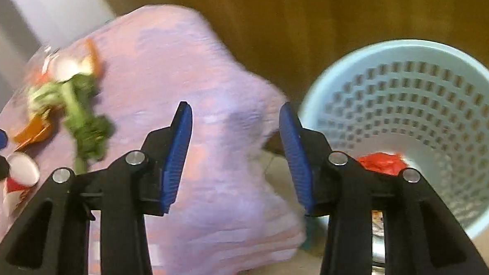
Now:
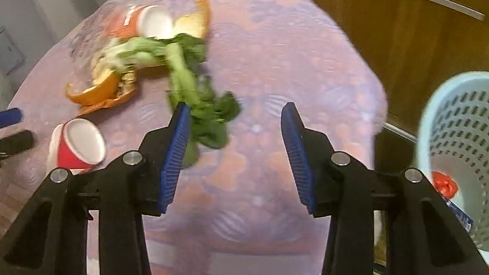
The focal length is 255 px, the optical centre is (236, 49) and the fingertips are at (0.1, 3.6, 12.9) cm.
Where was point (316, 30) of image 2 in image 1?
[182, 46]
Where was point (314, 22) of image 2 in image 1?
[182, 39]
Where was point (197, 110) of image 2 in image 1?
[82, 132]
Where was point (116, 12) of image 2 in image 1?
[36, 64]
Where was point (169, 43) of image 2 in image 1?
[63, 84]
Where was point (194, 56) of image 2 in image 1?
[82, 90]
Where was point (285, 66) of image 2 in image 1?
[152, 84]
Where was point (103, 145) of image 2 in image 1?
[36, 171]
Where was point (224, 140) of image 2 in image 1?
[104, 153]
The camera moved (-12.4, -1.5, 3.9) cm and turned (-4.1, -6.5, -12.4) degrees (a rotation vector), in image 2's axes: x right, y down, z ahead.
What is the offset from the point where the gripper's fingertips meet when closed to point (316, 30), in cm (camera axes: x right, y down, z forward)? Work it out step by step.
Match in image 1: (182, 46)
Lens distortion: small
Without the rotation = (182, 46) rotated by (4.1, 6.5, 12.4) degrees = (215, 20)
Disparity in x = 215 - 316 = -101 px
Pixels from centre = 215 - 236 = -21 px
Depth = (focal length · move right - pixels from centre · move ahead) / disparity = (255 · (-12.4) - (-21) · 3.9) / (-101) = (-3162 - (-81.9)) / (-101) = -3080.1 / (-101) = 30.5 cm
Right of the camera ≈ 9.9 cm
Down from the camera ≈ -2.4 cm
Offset = (right, down, depth) - fingertips = (9.9, -2.4, 30.5) - (0.1, 3.6, 12.9) = (9.8, -6.0, 17.6) cm
Is that point where the fingertips would close? no
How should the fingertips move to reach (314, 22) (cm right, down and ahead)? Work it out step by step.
Match in image 1: (182, 39)
Lens distortion: small
Without the rotation = (182, 39) rotated by (4.1, 6.5, 12.4) degrees = (216, 13)
Disparity in x = 216 - 314 = -98 px
Pixels from centre = 216 - 236 = -20 px
Depth = (focal length · move right - pixels from centre · move ahead) / disparity = (255 · (-12.4) - (-20) · 3.9) / (-98) = (-3162 - (-78)) / (-98) = -3084 / (-98) = 31.5 cm
Right of the camera ≈ 9.9 cm
Down from the camera ≈ -3.4 cm
Offset = (right, down, depth) - fingertips = (9.9, -3.4, 31.5) - (0.1, 3.6, 12.9) = (9.8, -7.0, 18.6) cm
Is that point where the fingertips would close? no
